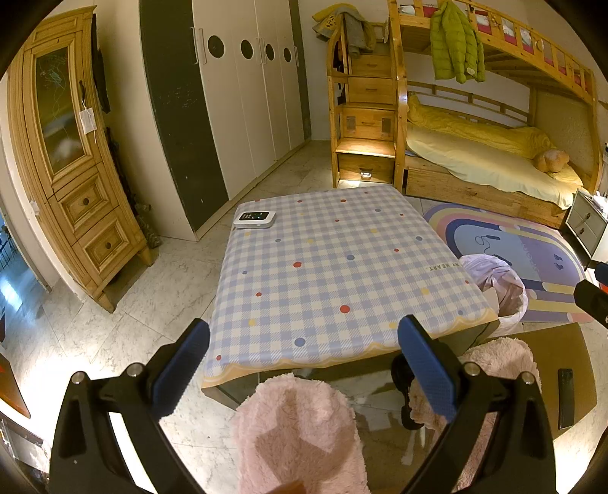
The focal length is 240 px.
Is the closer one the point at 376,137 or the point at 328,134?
the point at 376,137

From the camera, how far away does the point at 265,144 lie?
179.6 cm

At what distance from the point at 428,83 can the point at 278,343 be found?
2.906 metres

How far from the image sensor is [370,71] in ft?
5.789

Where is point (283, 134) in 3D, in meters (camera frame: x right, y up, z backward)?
(-0.197, 1.079, -2.067)

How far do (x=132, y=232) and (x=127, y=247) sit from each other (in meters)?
0.078

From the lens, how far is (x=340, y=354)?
0.925ft

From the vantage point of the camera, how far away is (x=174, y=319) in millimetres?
850

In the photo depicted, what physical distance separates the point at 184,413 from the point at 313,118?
9.925 feet

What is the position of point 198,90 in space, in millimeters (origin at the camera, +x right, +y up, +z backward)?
(-573, 862, -980)

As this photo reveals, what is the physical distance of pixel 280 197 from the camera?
0.644m

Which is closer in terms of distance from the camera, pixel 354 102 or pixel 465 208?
pixel 465 208

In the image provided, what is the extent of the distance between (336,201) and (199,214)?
940 millimetres

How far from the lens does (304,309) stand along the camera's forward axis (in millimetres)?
343

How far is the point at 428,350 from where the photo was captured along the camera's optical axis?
76mm

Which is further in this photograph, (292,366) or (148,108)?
(148,108)

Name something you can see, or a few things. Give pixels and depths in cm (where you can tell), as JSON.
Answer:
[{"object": "bunk bed", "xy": [487, 159], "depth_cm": 113.3}, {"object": "blue checked cloth", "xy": [335, 266], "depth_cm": 41.0}, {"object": "pale pink bag", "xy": [498, 285], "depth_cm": 56.5}, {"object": "wooden cabinet", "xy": [76, 171]}]

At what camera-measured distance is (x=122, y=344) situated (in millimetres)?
736
